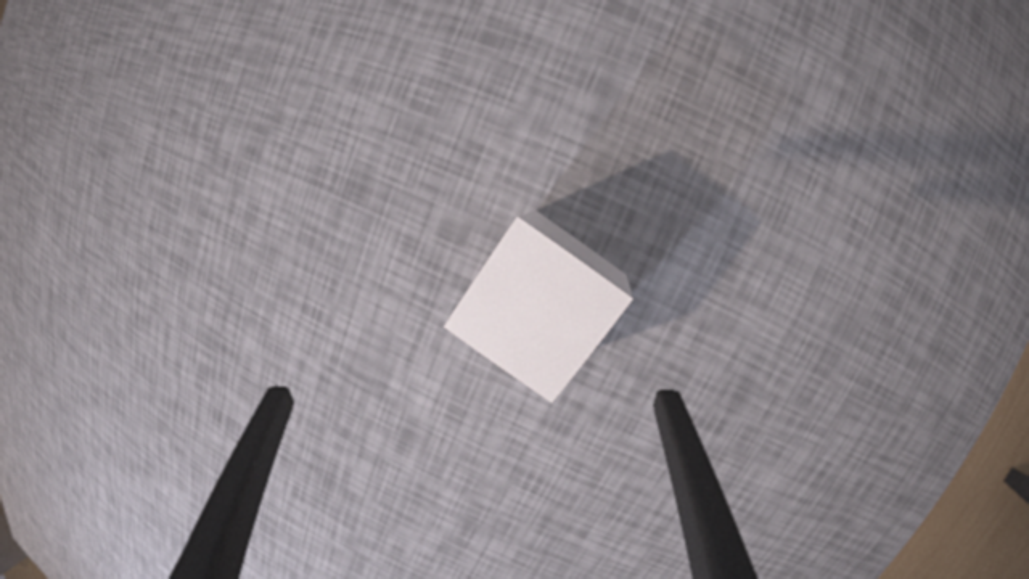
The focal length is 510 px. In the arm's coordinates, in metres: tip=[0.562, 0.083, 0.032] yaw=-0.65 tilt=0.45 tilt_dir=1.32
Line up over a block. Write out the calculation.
Block: at (541, 304)
Spot straight below the gripper: (515, 327)
Offset right in the picture ≈ 0.011 m
Offset up in the picture ≈ 0.009 m
Picture right, in the arm's axes = (cos(yaw), sin(yaw)) = (cos(-0.65), sin(-0.65)) = (0.796, -0.605)
Picture up, in the arm's axes = (-sin(yaw), cos(yaw)) = (0.605, 0.796)
Move = offset right · picture right + offset up · picture up = 0.011 · (0.796, -0.605) + 0.009 · (0.605, 0.796) = (0.014, 0.001) m
Goal = tip + move = (0.562, 0.083) + (0.014, 0.001) = (0.576, 0.084) m
Length of the move = √(0.014² + 0.001²) = 0.014 m
Lined up before moving (within 0.02 m)? 0.014 < 0.02, so yes
